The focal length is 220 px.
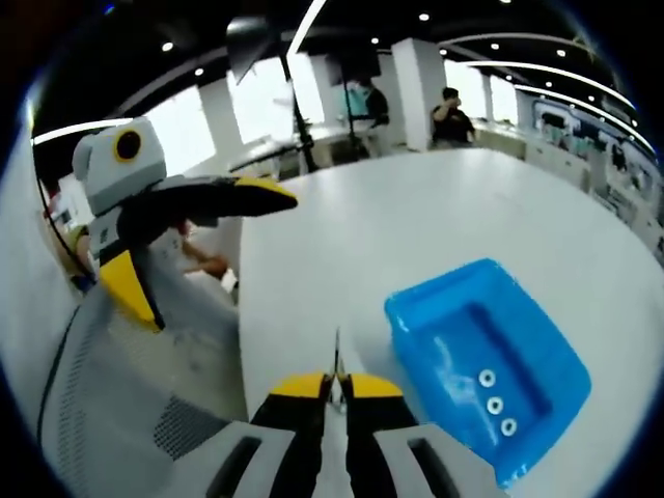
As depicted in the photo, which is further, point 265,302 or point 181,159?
point 181,159

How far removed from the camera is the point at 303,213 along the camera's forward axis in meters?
0.45

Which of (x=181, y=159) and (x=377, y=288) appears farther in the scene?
(x=181, y=159)

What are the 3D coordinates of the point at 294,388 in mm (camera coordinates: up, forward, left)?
(-51, 80, 17)

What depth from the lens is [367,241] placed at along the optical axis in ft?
1.06

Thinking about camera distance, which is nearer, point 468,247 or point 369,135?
point 468,247

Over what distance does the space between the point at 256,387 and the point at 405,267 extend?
0.22 metres

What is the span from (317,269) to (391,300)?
14.8 centimetres

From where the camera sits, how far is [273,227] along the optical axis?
0.42 metres

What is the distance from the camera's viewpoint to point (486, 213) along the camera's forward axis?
0.34 m

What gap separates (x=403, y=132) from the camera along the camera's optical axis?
142.42 inches

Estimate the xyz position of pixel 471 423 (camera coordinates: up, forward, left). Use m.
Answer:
(-0.122, 0.112, -0.105)

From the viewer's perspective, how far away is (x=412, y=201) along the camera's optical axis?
406 millimetres

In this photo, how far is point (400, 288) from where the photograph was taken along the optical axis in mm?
241

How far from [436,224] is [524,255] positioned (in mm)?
157

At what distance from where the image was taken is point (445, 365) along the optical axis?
15.8 centimetres

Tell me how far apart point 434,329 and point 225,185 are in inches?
8.40

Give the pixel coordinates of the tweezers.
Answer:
(335, 357)
